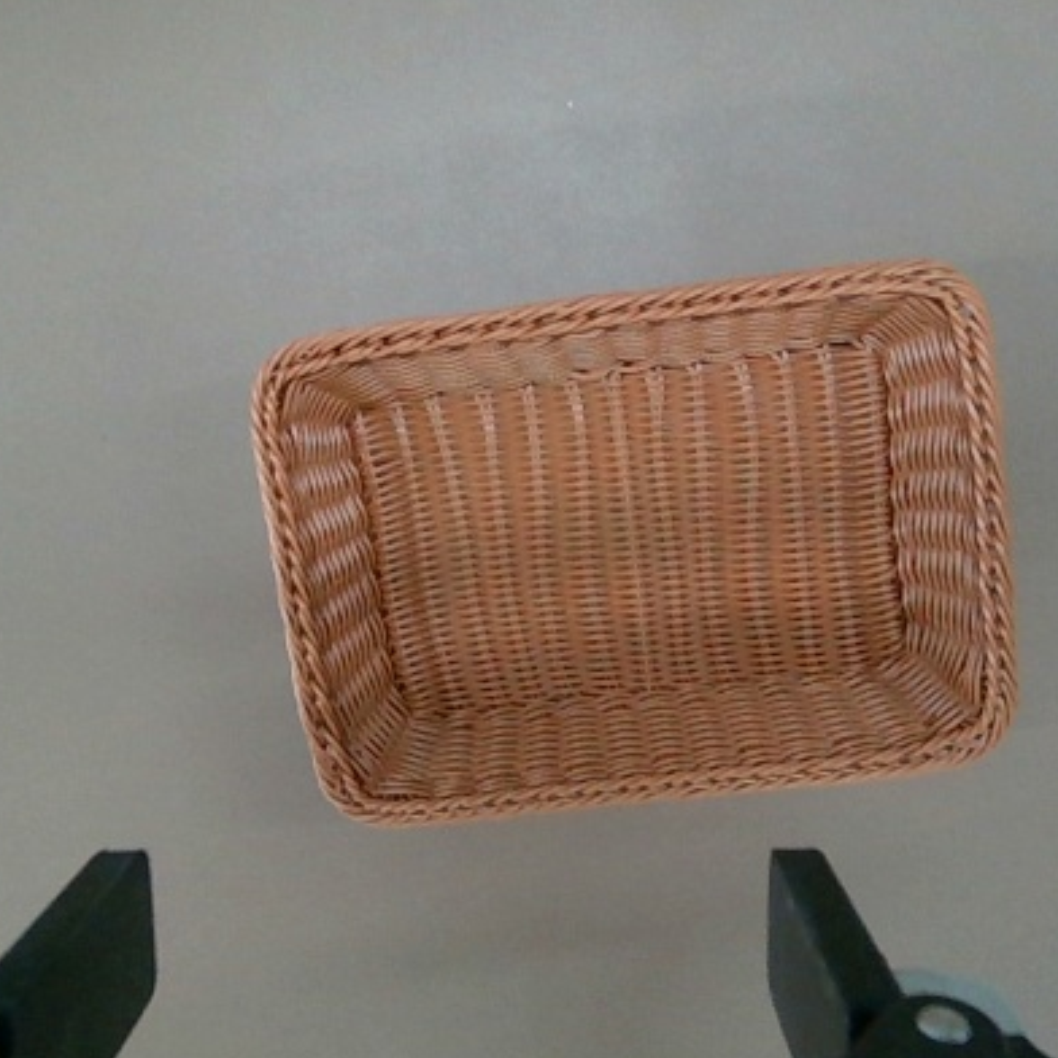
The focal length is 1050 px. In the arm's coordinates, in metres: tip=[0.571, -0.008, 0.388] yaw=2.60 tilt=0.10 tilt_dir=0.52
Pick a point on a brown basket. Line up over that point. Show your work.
Brown basket: pixel (649, 546)
Spot straight below the gripper: (546, 465)
Gap right in the image ≈ 0.054 m
Gap up in the image ≈ -0.045 m
Image right, in the arm's axes = (cos(yaw), sin(yaw)) = (cos(2.60), sin(2.60)) = (-0.857, 0.516)
Image up, in the arm's axes = (-sin(yaw), cos(yaw)) = (-0.516, -0.857)
Move = gap right × image right + gap up × image up = 0.054 × (-0.857, 0.516) + (-0.045) × (-0.516, -0.857) = (-0.023, 0.066) m
Goal = tip + move = (0.571, -0.008) + (-0.023, 0.066) = (0.548, 0.058) m
Distance to move = √((-0.023)² + 0.066²) = 0.070 m
Already lined up (within 0.02 m)? 0.070 ≥ 0.02, so no
